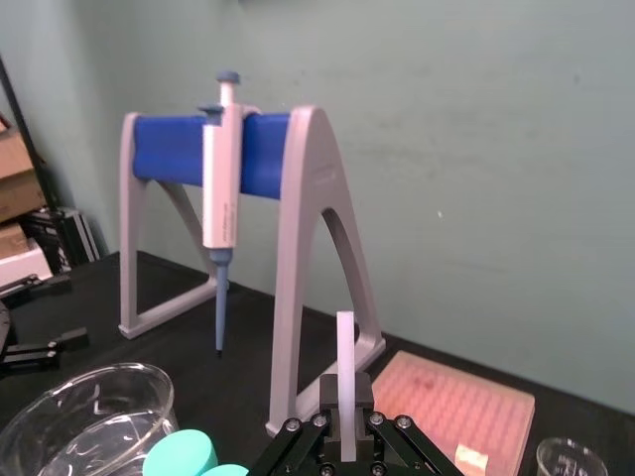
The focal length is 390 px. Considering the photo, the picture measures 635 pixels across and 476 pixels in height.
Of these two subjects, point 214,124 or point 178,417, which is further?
point 178,417

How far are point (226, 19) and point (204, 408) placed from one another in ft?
2.439

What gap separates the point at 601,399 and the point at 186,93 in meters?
1.045

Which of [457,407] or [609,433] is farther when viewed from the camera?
[609,433]

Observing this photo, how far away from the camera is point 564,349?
63.3 cm

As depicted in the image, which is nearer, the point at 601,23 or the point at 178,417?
the point at 178,417

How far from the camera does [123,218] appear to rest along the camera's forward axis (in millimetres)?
478

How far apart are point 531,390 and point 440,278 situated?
14.05 inches

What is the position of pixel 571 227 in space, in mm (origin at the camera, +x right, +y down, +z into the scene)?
(362, -24, 563)

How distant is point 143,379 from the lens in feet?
0.885

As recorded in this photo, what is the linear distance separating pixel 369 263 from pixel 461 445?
0.546 metres

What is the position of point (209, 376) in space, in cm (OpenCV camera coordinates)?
(-12.3, 14.6, 43.0)

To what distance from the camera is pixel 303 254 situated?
0.311 meters

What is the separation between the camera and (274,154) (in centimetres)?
32.0

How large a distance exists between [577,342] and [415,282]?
27.9cm

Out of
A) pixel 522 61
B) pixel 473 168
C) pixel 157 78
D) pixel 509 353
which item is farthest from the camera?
pixel 157 78

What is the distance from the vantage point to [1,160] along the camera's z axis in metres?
1.410

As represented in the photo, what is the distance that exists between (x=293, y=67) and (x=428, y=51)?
26.5cm

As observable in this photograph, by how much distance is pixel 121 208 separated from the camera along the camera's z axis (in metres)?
0.478

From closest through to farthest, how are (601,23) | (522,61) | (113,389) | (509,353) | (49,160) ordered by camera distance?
(113,389)
(601,23)
(522,61)
(509,353)
(49,160)

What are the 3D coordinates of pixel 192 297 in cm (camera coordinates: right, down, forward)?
(-18.9, 7.8, 57.3)

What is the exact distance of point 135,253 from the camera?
493 mm

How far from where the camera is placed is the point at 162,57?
94.5cm
